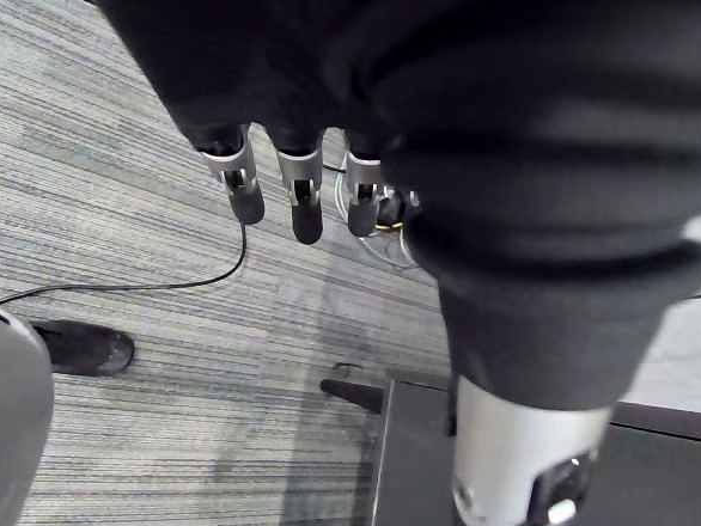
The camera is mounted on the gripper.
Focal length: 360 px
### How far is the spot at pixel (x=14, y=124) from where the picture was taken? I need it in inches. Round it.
roughly 19 in

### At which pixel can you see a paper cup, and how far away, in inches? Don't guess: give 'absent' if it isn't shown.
absent

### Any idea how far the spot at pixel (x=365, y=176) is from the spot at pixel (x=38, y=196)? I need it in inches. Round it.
roughly 22 in

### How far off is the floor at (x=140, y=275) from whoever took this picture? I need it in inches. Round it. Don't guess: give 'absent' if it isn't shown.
roughly 21 in

